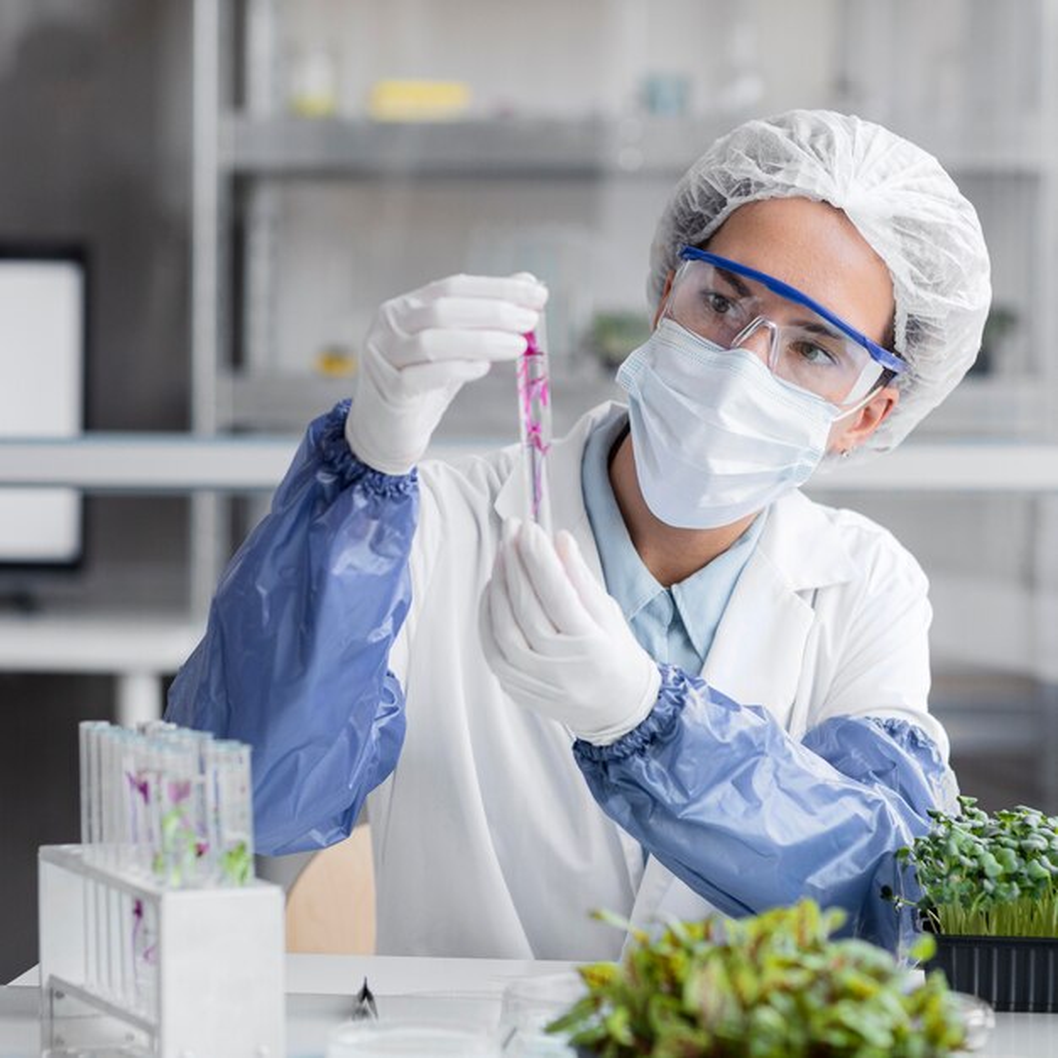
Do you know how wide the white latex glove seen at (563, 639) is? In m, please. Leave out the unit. 0.08
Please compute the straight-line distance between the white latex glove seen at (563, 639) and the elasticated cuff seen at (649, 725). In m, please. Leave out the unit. 0.08
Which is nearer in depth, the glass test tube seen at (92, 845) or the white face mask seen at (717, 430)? glass test tube
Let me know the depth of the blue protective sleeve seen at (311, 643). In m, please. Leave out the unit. 1.46
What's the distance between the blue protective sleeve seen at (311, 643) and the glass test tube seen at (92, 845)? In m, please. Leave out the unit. 0.24
